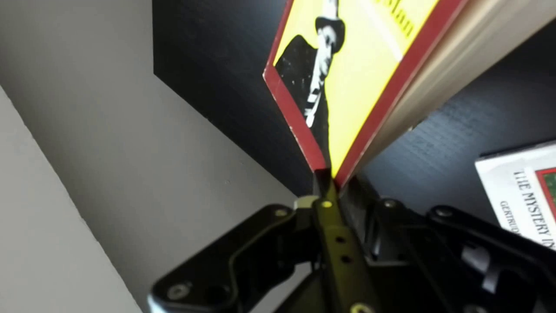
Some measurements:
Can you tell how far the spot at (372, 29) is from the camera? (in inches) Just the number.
5.1
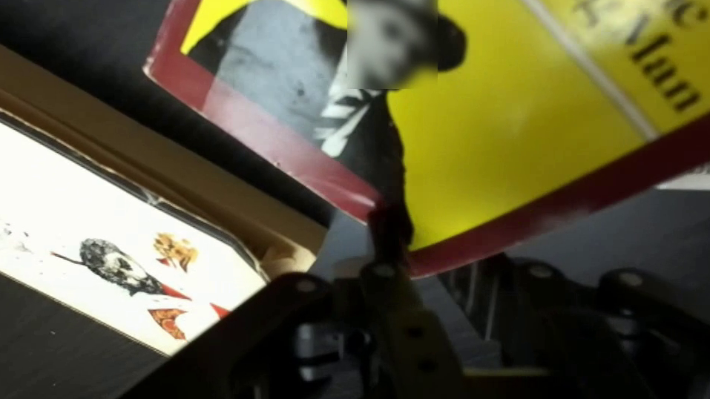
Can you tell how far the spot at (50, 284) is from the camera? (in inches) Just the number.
8.9
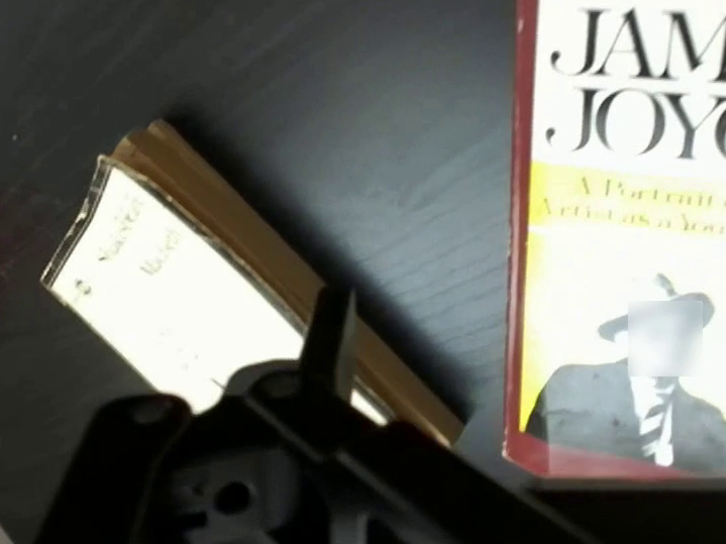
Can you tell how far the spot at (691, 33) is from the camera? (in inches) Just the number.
7.3
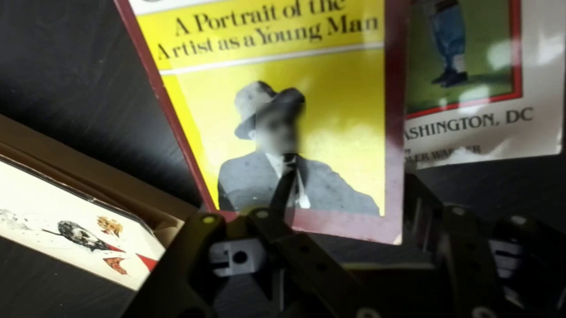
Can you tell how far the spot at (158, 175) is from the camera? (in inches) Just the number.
8.0
